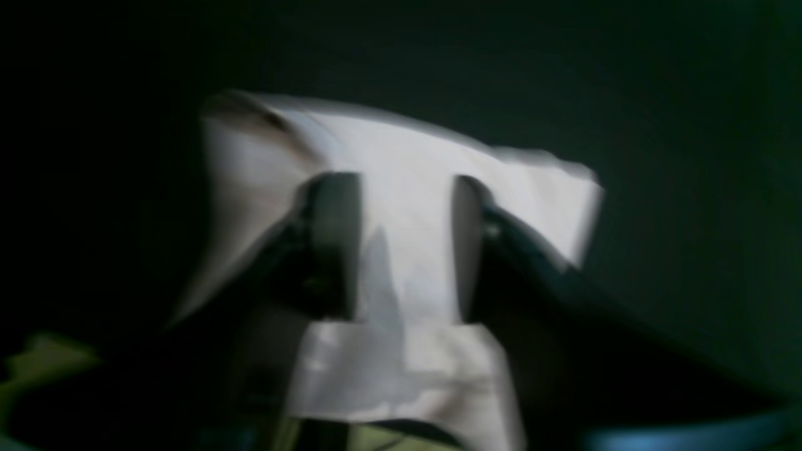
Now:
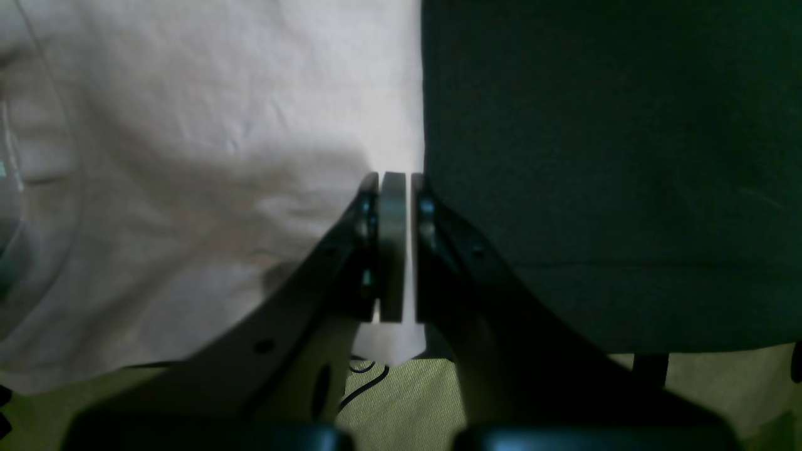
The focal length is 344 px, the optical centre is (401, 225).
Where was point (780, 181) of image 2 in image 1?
[784, 395]
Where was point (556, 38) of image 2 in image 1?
[644, 257]
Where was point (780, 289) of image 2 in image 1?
out of view
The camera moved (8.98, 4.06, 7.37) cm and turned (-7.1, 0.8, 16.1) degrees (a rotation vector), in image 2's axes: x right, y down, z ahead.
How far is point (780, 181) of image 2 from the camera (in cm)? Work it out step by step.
In image 1: (784, 395)
Lens distortion: too large to triangulate
Depth by eye ≈ 21.4 cm
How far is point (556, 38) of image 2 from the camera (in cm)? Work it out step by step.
In image 1: (644, 257)
Lens distortion: small
Without the rotation = (644, 257) rotated by (7.1, -0.8, -16.1) degrees = (632, 147)
Disparity in y = 147 − 38 = 109 px
Pixels from centre = 147 − 225 = -78 px
Depth = (focal length × move down − pixels from centre × move ahead) / disparity = (344 × 4.06 − (-78) × 7.37) / 109 = (1396.64 − (-574.86)) / 109 = 1971.5 / 109 = 18.1 cm
